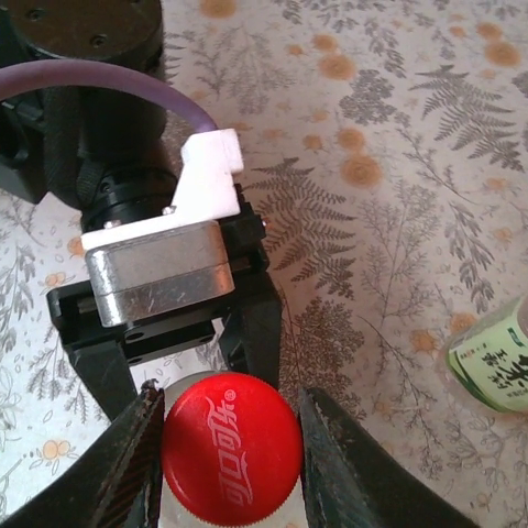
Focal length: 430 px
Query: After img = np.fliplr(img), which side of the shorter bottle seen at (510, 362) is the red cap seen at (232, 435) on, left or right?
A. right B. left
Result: A.
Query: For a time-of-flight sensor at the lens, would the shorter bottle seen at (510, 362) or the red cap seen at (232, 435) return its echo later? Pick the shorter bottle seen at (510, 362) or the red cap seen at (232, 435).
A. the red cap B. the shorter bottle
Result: B.
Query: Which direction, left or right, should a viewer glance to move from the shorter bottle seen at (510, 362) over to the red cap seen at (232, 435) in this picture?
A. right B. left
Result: B.
